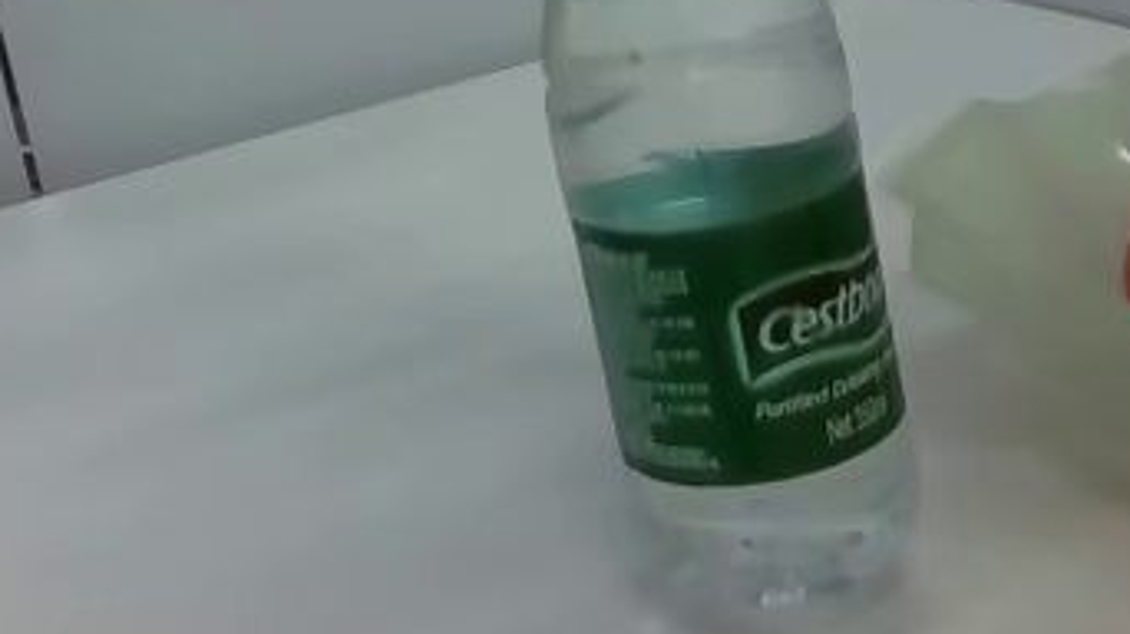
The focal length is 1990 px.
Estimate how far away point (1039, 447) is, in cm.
47.2
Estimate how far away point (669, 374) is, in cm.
39.8
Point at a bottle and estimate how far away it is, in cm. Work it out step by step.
Location: (695, 57)
Endpoints: (567, 196), (855, 139)
Apparent size = sqrt((855 - 567)^2 + (196 - 139)^2) = 294 px
True size ≈ 5.8 cm
Distance from the camera = focal length * true size / apparent size = 1990 * 5.8 / 294 = 39.3 cm
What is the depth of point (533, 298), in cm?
62.8
